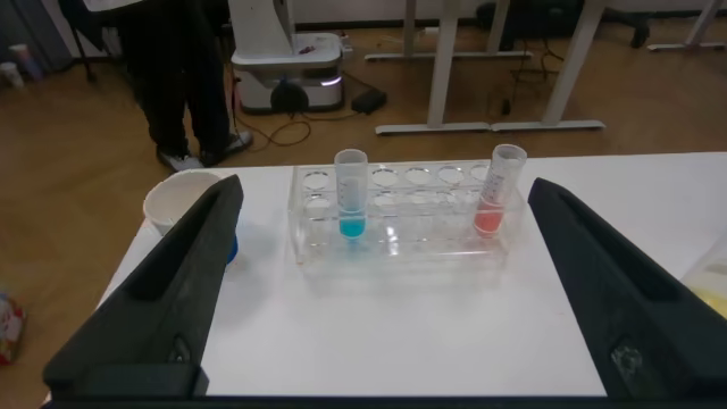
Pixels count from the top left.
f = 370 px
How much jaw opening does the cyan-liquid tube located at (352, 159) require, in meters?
Best guess: 0.027 m.
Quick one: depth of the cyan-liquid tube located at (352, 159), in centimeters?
Somewhere near 34.6 cm.
